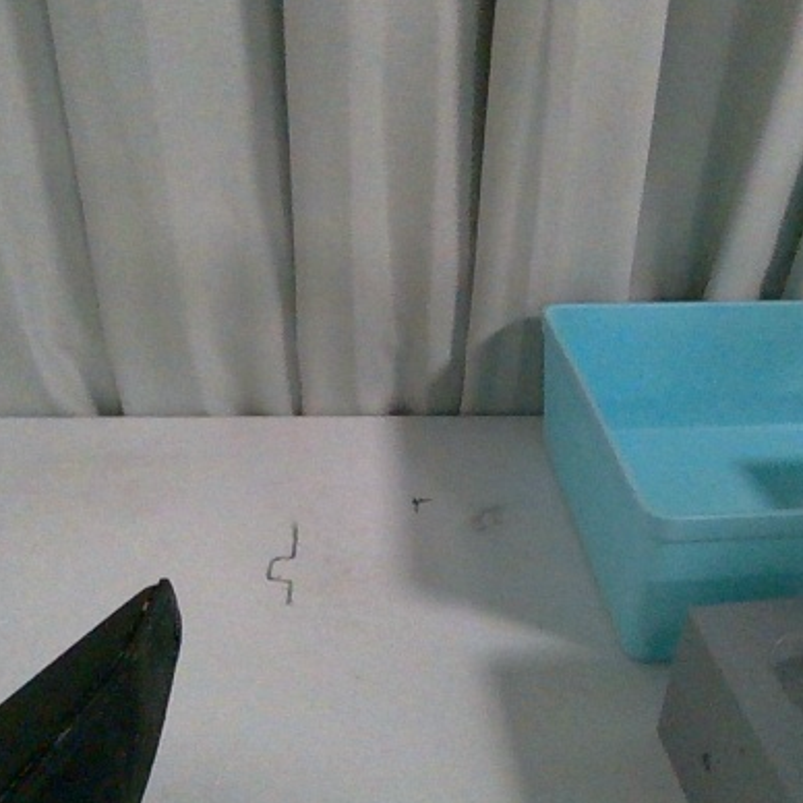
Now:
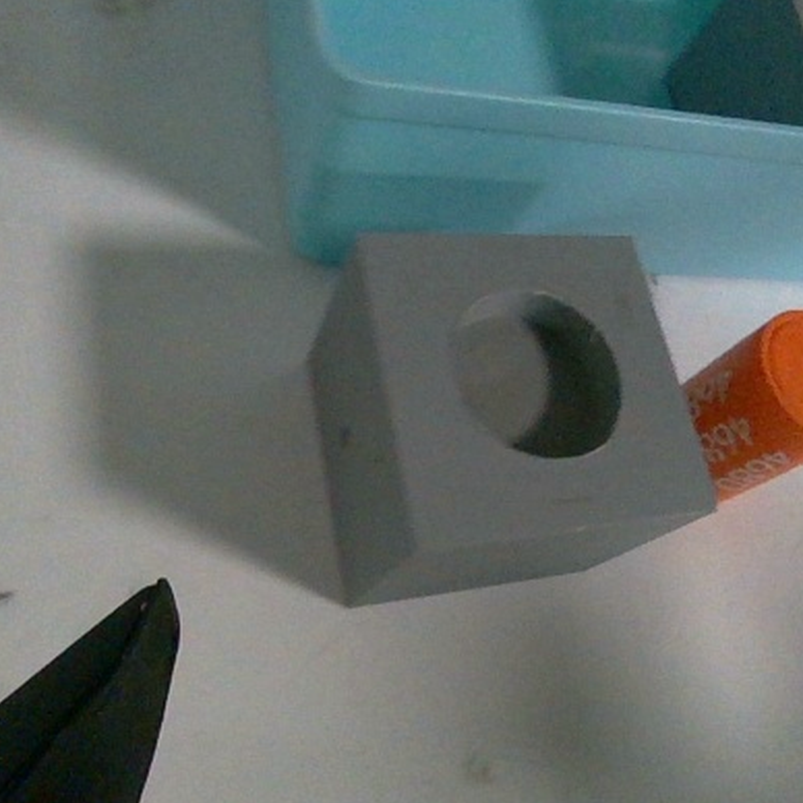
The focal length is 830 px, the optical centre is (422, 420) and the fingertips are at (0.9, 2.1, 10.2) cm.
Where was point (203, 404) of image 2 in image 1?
[592, 765]
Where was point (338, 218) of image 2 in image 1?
[661, 617]
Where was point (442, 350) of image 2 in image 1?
[768, 675]
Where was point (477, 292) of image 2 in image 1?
[780, 633]
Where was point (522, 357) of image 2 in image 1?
out of view
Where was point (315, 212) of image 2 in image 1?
[644, 616]
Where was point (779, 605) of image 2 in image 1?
out of view
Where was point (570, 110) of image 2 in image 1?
out of view
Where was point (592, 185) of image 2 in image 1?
out of view
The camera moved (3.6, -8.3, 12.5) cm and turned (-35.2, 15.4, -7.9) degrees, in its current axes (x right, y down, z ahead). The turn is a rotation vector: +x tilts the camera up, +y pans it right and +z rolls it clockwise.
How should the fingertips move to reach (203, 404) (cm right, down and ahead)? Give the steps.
Same point in image 1: (592, 765)
Lens distortion: small
With the camera's turn undone = (592, 765) rotated by (35.2, -15.4, 7.9) degrees = (346, 235)
Parallax in y = 235 − 404 = -169 px
Pixels from centre = 235 − 420 = -185 px
Depth = (focal length × move down − pixels from centre × move ahead) / parallax = (830 × (-8.3) − (-185) × 12.5) / (-169) = (-6889 − (-2312.5)) / (-169) = -4576.5 / (-169) = 27.1 cm
Right of the camera = (x − centre x) × depth / focal length = (203 − 422) × 27.1 / 830 = -7.2 cm
Down from the camera = (y − centre y) × depth / focal length = (404 − 420) × 27.1 / 830 = -0.5 cm
Offset = (right, down, depth) − fingertips = (-7.2, -0.5, 27.1) − (0.9, 2.1, 10.2) = (-8.1, -2.6, 16.9) cm
Between the fingers? no
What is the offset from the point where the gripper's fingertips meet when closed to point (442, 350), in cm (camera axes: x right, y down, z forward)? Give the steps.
Same point in image 1: (768, 675)
Lens distortion: small
With the camera's turn undone = (768, 675) rotated by (35.2, -15.4, 7.9) degrees = (521, 175)
Parallax in y = 175 − 350 = -175 px
Pixels from centre = 175 − 420 = -245 px
Depth = (focal length × move down − pixels from centre × move ahead) / parallax = (830 × (-8.3) − (-245) × 12.5) / (-175) = (-6889 − (-3062.5)) / (-175) = -3826.5 / (-175) = 21.9 cm
Right of the camera = (x − centre x) × depth / focal length = (442 − 422) × 21.9 / 830 = 0.5 cm
Down from the camera = (y − centre y) × depth / focal length = (350 − 420) × 21.9 / 830 = -1.8 cm
Offset = (right, down, depth) − fingertips = (0.5, -1.8, 21.9) − (0.9, 2.1, 10.2) = (-0.4, -3.9, 11.7) cm
Between the fingers? no
